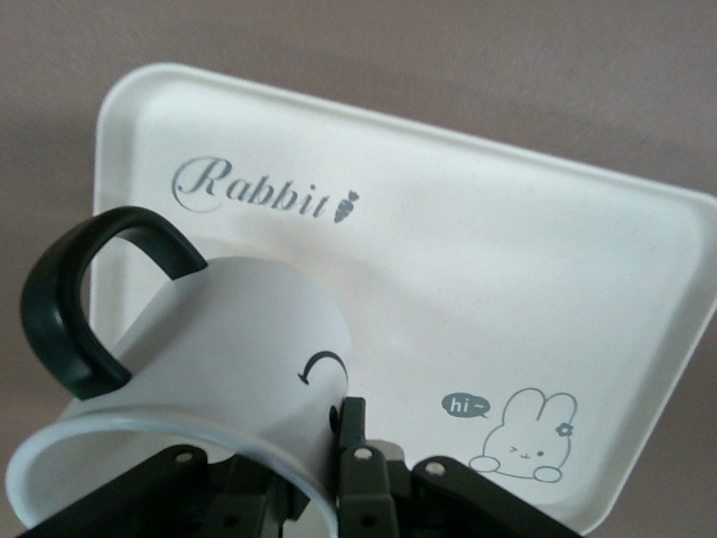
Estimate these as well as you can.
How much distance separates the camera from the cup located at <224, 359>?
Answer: 4.7 inches
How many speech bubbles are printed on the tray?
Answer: Just one
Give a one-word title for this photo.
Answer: Tableware
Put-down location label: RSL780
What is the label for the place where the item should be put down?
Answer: The put-down location label is RSL780.
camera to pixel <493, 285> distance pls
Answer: 8.8 inches
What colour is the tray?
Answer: White
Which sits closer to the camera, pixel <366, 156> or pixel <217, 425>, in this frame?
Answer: pixel <217, 425>
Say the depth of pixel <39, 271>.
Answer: 4.0 inches
